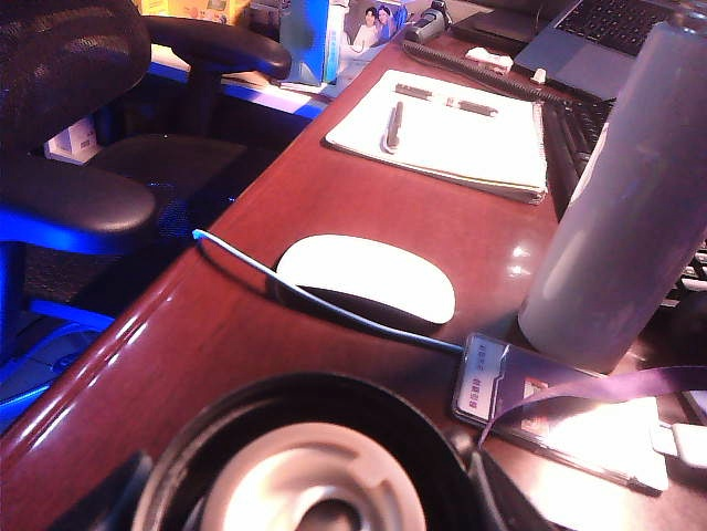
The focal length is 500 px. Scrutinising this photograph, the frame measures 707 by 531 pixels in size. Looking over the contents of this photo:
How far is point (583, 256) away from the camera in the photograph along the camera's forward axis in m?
0.269

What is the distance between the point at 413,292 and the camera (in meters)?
0.315

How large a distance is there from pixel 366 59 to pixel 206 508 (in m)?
1.217

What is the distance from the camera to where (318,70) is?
1003mm

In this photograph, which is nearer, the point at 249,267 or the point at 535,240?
the point at 249,267

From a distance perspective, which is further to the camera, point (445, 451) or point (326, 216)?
point (326, 216)

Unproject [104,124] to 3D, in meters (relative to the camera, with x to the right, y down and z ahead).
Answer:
(-0.659, -0.360, 1.304)

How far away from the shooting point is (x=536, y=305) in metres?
0.305

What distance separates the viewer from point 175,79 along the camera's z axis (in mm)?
1012

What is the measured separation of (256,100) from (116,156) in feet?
0.926

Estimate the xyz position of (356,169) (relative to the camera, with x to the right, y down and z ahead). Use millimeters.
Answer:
(-3, -87, 465)

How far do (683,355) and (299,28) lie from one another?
2.879 ft

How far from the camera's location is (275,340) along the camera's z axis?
0.907ft

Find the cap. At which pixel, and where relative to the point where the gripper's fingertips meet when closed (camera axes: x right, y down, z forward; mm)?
(309, 466), offset (0, 0, -3)

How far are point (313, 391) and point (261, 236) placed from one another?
260mm

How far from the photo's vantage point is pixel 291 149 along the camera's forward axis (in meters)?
0.472

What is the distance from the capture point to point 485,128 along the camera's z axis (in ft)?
1.947

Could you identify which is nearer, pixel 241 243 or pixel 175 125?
pixel 241 243
